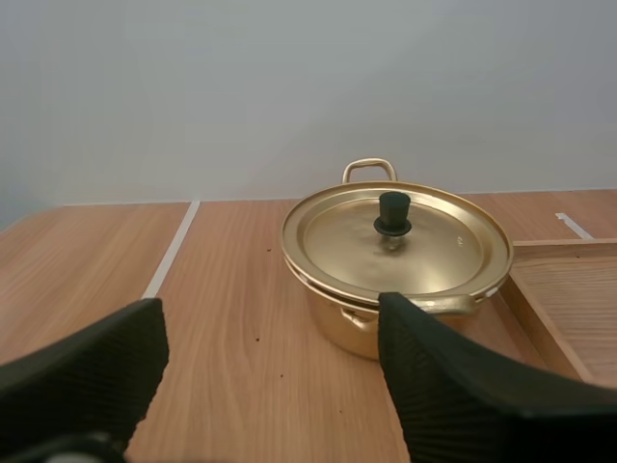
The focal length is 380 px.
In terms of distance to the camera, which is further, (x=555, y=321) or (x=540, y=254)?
(x=540, y=254)

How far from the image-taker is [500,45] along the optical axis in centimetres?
40.6

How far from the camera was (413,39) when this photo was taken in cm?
40.1

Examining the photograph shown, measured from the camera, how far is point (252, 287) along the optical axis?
0.350 meters

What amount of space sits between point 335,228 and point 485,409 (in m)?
0.242

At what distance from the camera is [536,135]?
0.460 meters

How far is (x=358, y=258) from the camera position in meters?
0.261

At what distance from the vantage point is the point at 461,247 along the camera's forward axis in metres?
0.270

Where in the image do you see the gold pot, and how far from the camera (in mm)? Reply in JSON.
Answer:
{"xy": [337, 323], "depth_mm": 258}

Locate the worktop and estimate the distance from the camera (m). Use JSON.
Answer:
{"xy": [231, 288], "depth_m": 0.349}

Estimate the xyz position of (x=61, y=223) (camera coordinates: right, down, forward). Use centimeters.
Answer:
(-31.7, -0.9, 46.4)

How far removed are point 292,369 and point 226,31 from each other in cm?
34.3

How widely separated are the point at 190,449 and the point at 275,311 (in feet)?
0.411

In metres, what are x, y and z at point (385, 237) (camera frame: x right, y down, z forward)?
(0.051, 0.005, 0.275)

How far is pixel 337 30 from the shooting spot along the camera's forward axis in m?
0.395

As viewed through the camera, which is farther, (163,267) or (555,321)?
(163,267)

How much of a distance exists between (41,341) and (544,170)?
574mm

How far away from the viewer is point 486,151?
0.470m

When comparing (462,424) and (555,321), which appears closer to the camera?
(462,424)
